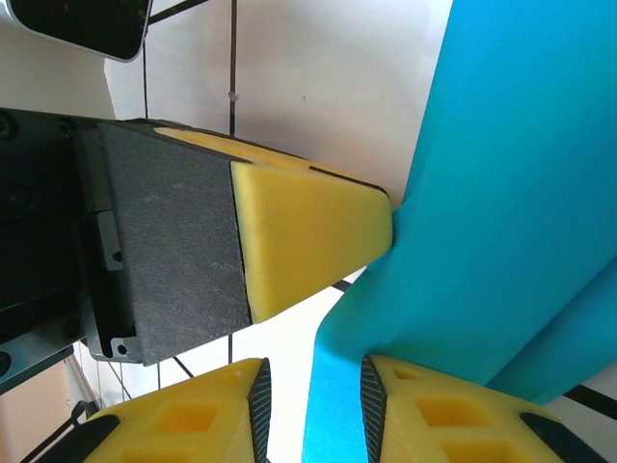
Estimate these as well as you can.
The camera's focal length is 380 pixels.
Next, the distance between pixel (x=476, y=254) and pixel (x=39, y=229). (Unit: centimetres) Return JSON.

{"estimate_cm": 9.9}

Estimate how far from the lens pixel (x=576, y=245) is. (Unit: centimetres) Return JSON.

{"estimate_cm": 6.7}

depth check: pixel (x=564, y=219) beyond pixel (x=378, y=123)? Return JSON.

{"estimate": false}

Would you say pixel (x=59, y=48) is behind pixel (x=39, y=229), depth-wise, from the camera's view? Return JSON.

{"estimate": true}

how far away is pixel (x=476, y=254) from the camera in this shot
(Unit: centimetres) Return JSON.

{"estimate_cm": 7.6}

